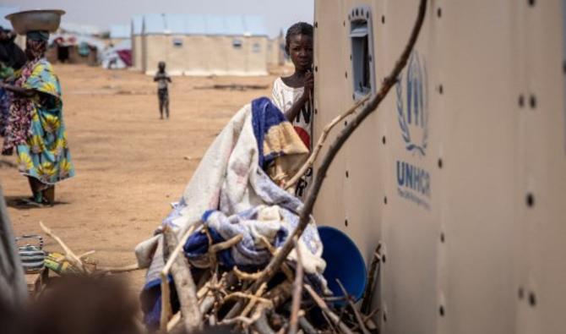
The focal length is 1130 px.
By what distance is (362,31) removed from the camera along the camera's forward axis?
5113 mm

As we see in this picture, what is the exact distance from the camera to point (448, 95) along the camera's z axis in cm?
370

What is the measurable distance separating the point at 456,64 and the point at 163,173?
10640 millimetres

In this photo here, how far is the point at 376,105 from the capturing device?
329 cm

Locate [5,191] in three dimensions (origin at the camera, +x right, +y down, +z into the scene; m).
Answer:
(-3.00, 0.26, 12.24)

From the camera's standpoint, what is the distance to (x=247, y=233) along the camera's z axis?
14.8 feet

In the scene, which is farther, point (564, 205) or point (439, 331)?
point (439, 331)

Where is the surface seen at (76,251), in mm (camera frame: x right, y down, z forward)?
(-1514, 619, 8305)

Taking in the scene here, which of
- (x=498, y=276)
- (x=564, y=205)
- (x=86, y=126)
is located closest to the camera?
(x=564, y=205)

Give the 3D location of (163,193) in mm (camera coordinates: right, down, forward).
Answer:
(-1278, 280, 12117)

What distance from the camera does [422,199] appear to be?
13.4 feet

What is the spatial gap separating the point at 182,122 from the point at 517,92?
68.4 ft

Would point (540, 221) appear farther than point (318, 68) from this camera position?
No

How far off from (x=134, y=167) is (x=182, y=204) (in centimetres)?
1009

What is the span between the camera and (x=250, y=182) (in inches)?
190

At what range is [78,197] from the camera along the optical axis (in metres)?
11.9

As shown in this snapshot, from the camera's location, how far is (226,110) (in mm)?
27656

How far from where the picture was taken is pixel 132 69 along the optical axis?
2408 inches

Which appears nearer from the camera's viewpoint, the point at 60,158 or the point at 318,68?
the point at 318,68

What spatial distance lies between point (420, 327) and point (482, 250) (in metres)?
0.88

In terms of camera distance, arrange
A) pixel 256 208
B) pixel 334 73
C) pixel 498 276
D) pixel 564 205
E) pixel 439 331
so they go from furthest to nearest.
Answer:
pixel 334 73 → pixel 256 208 → pixel 439 331 → pixel 498 276 → pixel 564 205

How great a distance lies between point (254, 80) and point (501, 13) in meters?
46.0

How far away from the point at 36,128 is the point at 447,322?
24.7 feet
